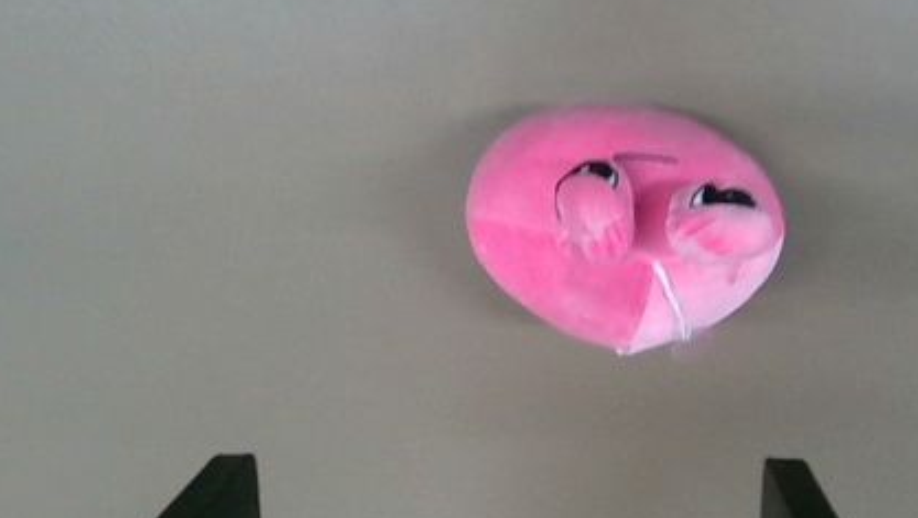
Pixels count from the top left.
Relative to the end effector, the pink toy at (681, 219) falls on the right.
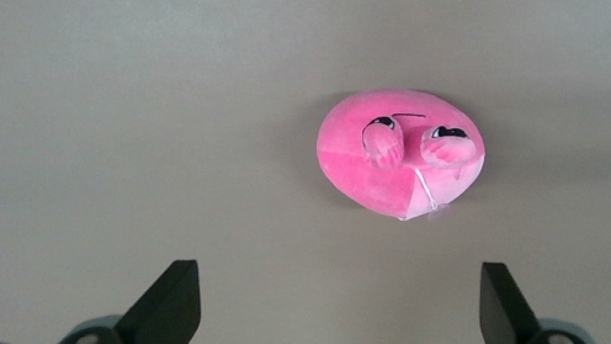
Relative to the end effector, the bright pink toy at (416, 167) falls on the right.
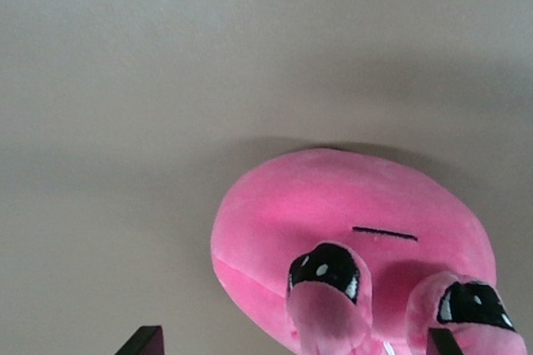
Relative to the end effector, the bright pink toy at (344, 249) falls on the right.
